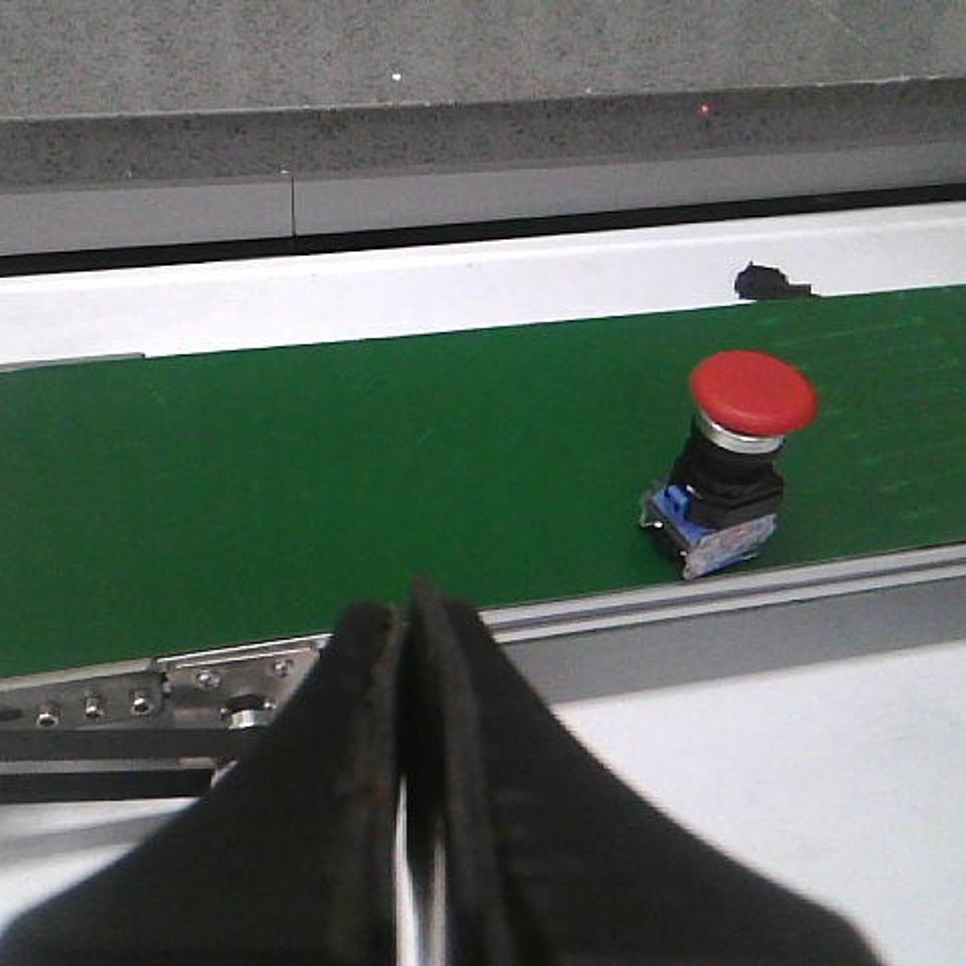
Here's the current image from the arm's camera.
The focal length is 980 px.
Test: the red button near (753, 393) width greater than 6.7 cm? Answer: no
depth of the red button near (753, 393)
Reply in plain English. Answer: The red button near (753, 393) lies at roughly 31.7 cm from the camera.
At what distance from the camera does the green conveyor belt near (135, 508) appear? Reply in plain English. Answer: From the viewpoint of this photo, the green conveyor belt near (135, 508) is 36.2 cm away.
